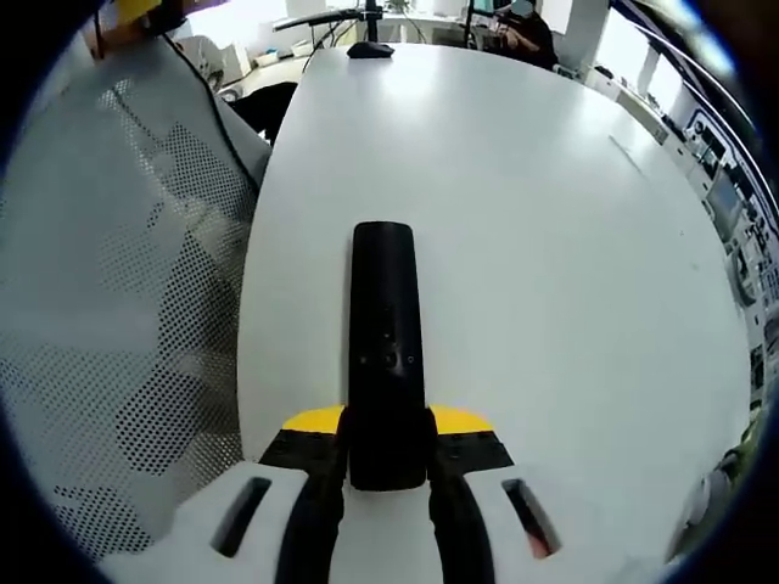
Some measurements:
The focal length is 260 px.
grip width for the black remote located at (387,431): 4 cm.
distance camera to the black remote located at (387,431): 11 cm.
